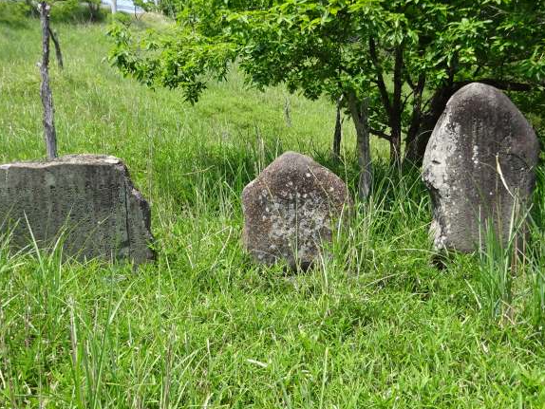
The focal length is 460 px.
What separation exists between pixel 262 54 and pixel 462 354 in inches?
107

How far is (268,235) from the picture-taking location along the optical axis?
335 centimetres

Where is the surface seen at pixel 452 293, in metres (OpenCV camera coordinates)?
(1.14, 0.57, 2.98)

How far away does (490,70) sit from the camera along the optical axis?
15.6 feet

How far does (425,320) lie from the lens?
2699 millimetres

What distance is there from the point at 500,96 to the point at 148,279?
2723 millimetres

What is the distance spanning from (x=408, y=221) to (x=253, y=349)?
190cm

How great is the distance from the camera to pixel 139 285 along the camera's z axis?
121 inches

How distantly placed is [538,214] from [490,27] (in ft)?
5.35

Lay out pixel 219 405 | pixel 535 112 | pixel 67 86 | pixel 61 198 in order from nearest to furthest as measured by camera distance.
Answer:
pixel 219 405
pixel 61 198
pixel 535 112
pixel 67 86

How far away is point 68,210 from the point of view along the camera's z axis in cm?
328

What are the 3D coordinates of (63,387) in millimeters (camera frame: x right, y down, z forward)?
(-923, 807, 2051)

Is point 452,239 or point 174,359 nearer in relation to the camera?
point 174,359

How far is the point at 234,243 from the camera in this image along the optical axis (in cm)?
355

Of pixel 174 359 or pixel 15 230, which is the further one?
pixel 15 230

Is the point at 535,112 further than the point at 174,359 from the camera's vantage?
Yes

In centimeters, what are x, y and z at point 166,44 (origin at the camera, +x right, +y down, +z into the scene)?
(-109, -165, 471)

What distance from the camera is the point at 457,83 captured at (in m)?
4.67

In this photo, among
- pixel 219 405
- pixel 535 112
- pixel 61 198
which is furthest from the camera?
pixel 535 112

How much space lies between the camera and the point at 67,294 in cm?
266

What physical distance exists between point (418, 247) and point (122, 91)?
7.03m

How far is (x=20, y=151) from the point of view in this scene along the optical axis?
499cm

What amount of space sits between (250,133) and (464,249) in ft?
16.0
